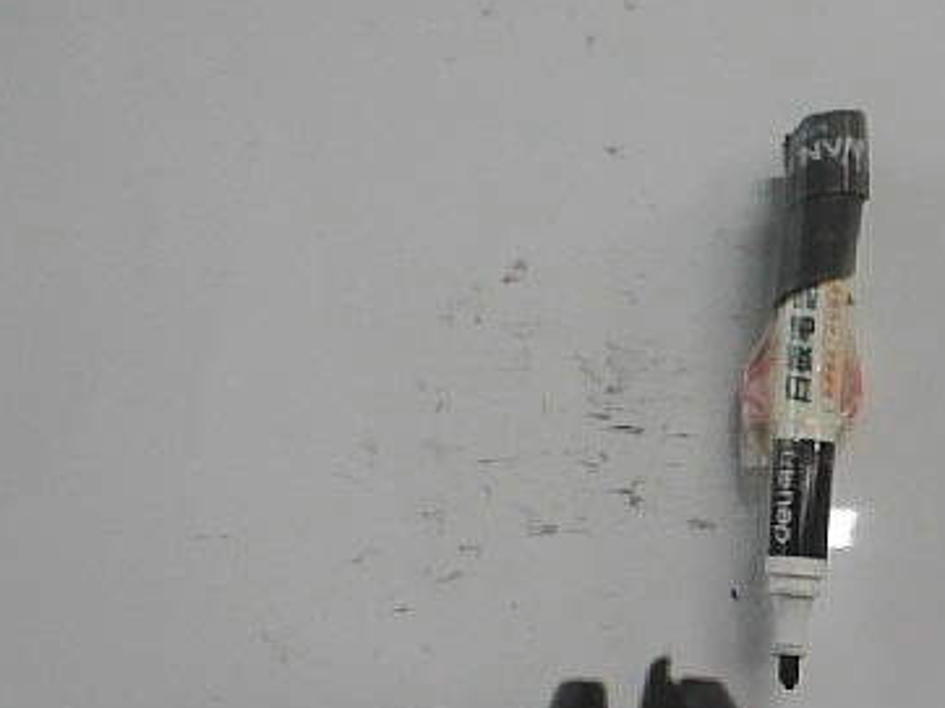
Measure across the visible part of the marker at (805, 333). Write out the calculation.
Actual size ≈ 13.9 cm
Endpoints: (792, 688), (814, 116)
Size in pixels = √((814 − 792)² + (688 − 116)²) = 572 px
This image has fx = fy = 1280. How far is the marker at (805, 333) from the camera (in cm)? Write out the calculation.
Depth = focal length × actual size / size in pixels = 1280 × 13.9 / 572 = 31.1 cm
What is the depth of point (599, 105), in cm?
34.5
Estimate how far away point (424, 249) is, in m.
0.339
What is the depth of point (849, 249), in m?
0.313
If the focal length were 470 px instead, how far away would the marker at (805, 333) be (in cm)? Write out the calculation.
Depth = focal length × actual size / size in pixels = 470 × 13.9 / 572 = 11.4 cm
